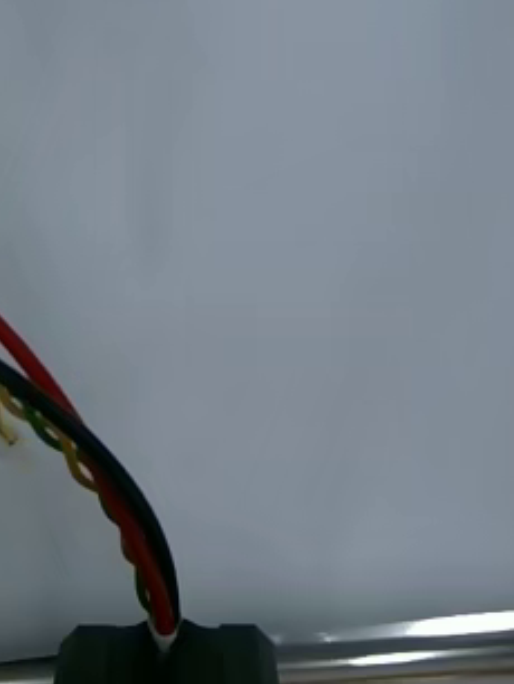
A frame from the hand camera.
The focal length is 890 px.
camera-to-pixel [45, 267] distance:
177 millimeters.
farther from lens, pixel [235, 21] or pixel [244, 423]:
Pixel [244, 423].
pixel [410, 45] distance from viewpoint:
164 millimeters.
